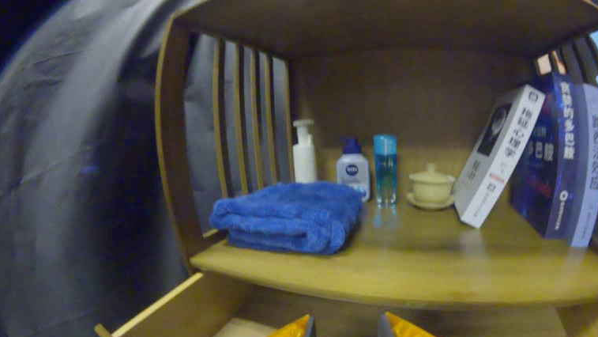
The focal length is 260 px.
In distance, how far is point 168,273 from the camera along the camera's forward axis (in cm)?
61.5

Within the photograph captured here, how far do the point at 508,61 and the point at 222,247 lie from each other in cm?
62.9

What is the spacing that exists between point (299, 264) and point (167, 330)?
0.193 metres

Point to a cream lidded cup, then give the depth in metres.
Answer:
[430, 185], 0.362 metres

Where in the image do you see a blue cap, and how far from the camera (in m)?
[351,147], 0.454 m

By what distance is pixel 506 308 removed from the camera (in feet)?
0.424

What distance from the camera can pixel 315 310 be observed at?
0.312 meters

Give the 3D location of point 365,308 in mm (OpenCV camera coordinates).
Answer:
(86, 218, 297)

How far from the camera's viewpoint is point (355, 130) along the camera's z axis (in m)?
0.512

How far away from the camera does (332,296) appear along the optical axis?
0.651 ft

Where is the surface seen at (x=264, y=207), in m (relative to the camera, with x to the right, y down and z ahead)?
(-0.041, 0.050, 0.296)

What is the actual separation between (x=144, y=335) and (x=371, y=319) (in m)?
0.291

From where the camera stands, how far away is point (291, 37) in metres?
0.417

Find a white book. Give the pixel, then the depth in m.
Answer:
(496, 155), 0.265 m

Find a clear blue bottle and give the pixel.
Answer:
[386,168]

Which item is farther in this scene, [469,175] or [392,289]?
[469,175]

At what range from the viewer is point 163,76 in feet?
0.873

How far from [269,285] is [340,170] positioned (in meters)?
0.285

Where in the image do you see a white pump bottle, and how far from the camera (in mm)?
(306, 154), 482 mm

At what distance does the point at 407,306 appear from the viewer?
0.547ft

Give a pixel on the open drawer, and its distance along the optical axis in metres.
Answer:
(174, 323), 0.230 metres

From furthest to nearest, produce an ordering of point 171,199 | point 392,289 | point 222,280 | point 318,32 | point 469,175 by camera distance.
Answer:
point 318,32 > point 469,175 > point 222,280 > point 171,199 > point 392,289

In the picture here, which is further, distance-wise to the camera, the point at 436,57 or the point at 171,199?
the point at 436,57
